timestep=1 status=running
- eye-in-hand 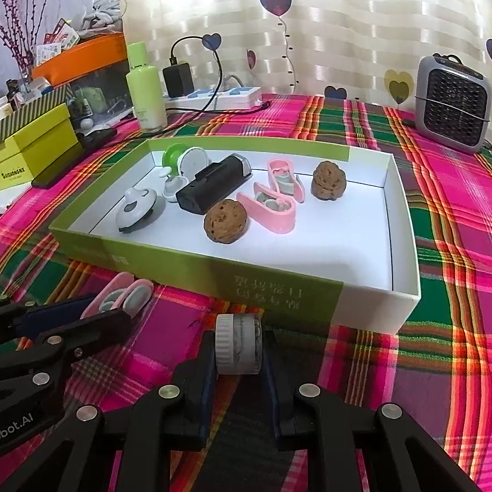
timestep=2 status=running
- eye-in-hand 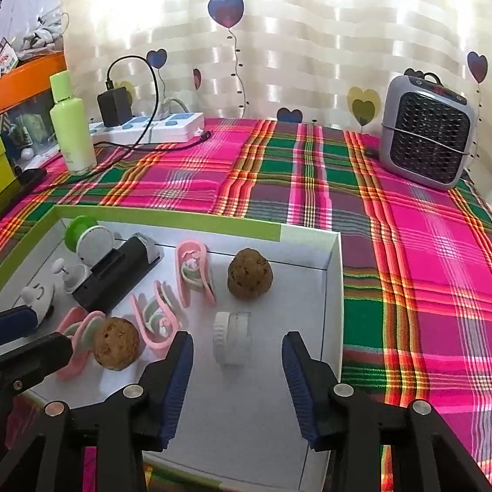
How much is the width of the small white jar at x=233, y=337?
The small white jar at x=233, y=337 has a width of 0.8 in.
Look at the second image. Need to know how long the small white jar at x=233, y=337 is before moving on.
The length of the small white jar at x=233, y=337 is about 1.1 in.
